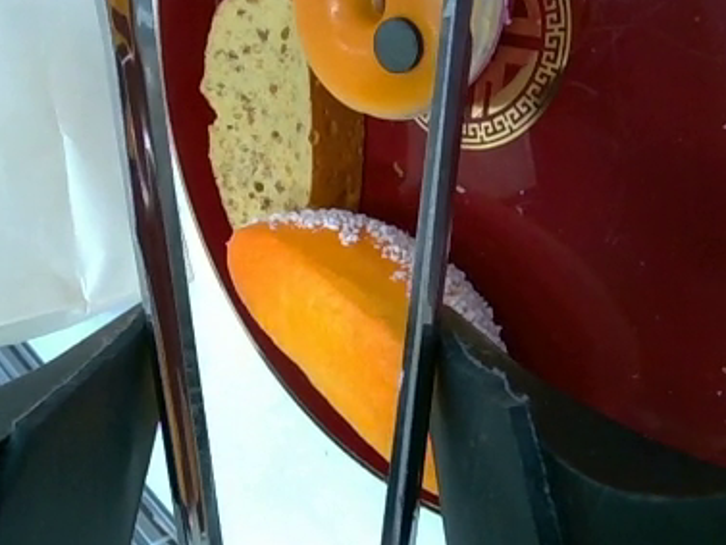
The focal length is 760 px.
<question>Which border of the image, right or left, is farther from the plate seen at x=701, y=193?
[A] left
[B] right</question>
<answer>[A]</answer>
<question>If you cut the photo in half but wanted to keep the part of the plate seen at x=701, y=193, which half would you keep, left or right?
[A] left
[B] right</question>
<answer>[B]</answer>
